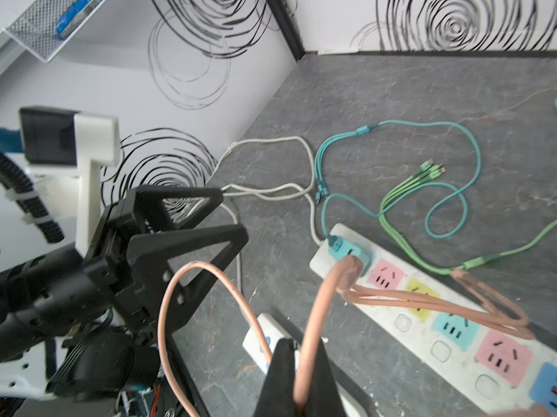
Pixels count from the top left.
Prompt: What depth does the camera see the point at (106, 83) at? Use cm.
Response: 54.3 cm

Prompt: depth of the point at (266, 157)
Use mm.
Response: 593 mm

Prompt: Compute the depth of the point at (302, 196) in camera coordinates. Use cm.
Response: 48.3 cm

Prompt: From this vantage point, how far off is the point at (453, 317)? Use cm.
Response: 25.4 cm

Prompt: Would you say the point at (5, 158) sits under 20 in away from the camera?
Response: yes

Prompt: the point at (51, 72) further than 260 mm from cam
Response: yes

